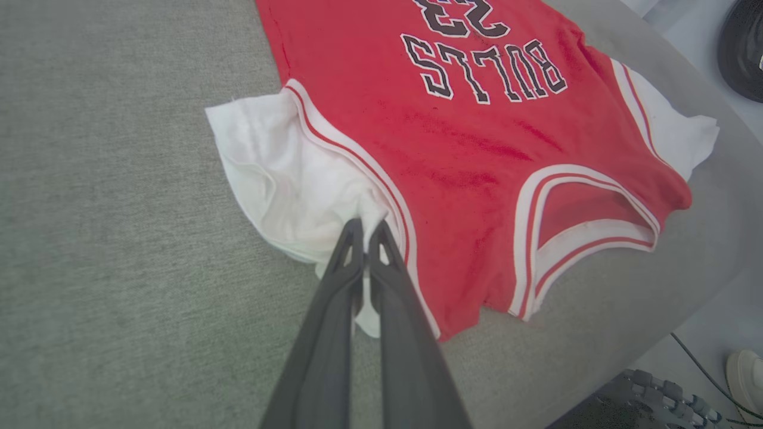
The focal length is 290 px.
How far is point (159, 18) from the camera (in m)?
0.191
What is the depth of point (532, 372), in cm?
15.6
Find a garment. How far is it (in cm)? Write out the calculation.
Pixel: (454, 124)
Edge pixels: (273, 53), (637, 248)
Size in pixels = √((637 − 273)² + (248 − 53)²) = 413 px
Real size ≈ 30.5 cm
Depth = focal length × real size / size in pixels = 290 × 30.5 / 413 = 21.4 cm
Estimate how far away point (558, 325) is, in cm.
17.2
